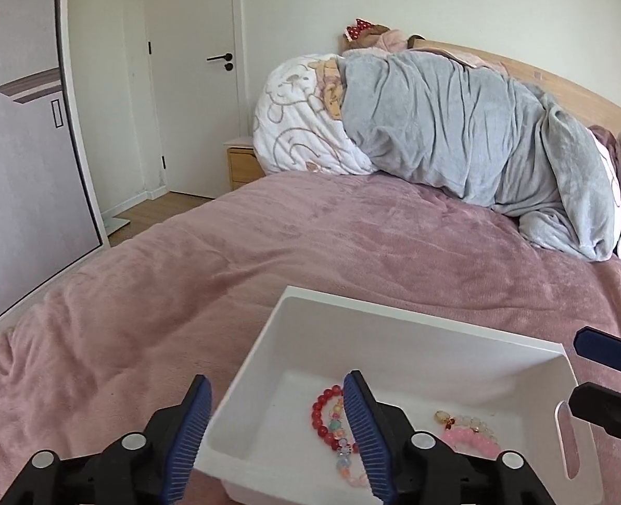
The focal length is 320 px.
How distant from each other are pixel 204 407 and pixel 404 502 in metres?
0.071

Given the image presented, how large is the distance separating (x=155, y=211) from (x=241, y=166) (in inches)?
40.59

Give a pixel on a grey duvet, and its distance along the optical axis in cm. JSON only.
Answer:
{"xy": [479, 129], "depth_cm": 73.3}

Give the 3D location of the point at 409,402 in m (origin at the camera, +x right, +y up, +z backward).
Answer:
(0.106, -0.149, -0.294)

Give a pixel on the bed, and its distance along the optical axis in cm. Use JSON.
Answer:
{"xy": [219, 254], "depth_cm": 47.5}

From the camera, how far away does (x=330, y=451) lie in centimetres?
24.3

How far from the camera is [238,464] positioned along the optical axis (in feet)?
0.458

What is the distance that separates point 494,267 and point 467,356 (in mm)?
355

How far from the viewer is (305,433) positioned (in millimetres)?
257

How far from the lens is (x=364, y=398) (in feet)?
0.313

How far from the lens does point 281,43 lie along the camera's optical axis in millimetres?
1450

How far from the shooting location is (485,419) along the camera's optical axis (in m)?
0.271

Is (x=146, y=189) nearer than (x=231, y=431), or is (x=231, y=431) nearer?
(x=231, y=431)

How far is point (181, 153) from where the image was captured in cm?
216.4

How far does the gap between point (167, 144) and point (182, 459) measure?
8.251ft

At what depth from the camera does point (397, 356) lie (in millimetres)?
280

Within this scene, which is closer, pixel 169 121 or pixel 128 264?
pixel 128 264

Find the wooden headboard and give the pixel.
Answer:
(583, 92)

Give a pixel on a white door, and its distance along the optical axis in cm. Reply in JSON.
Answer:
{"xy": [193, 72], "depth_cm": 176.5}

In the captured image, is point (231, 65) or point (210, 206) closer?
point (210, 206)

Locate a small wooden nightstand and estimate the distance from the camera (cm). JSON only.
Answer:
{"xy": [242, 165], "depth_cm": 143.2}

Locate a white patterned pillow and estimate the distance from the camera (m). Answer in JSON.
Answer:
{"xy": [302, 118], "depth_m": 0.822}

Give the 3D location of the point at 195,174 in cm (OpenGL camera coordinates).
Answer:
(-82.0, 59.2, -220.5)
